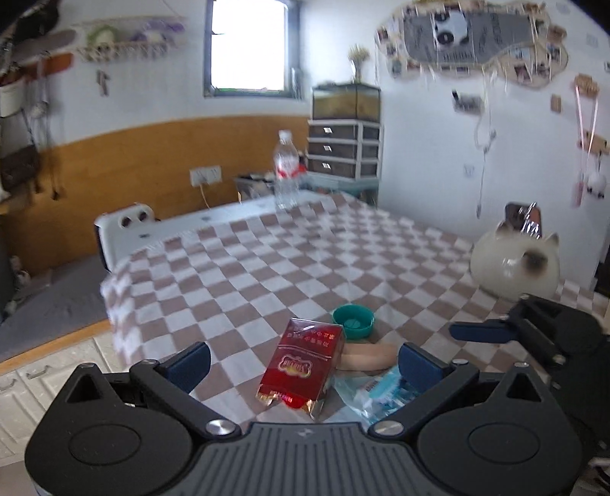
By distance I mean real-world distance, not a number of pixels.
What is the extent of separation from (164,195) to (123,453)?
4.552 ft

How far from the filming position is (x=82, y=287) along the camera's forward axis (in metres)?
0.807

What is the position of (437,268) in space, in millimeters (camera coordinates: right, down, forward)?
(235, -18, 465)

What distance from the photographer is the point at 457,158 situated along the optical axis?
0.991 meters

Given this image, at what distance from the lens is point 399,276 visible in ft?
1.441

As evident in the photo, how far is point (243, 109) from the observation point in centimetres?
128.6

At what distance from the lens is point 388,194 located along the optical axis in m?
1.339

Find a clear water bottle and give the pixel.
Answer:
[286, 171]

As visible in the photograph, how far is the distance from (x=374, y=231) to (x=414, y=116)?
2.768ft

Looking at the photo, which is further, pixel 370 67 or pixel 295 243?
pixel 370 67

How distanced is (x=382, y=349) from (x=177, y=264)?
372 mm

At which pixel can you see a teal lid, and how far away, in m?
(352, 320), 0.331 m

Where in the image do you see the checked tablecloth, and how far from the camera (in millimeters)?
[266,267], 462 millimeters

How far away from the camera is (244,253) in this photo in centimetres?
50.5

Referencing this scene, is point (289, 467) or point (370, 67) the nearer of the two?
point (289, 467)

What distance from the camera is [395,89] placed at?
107.3 centimetres

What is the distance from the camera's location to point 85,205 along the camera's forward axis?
37.74 inches

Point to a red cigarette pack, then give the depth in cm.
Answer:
[300,370], 22.5 cm

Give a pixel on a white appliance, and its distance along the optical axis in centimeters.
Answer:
(126,225), 82.2 centimeters

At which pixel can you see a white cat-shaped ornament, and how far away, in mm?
(514, 263), 346 mm

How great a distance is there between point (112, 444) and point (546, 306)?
0.247 metres

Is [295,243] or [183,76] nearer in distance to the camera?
[295,243]

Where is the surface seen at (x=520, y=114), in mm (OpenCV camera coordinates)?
(810, -617, 700)
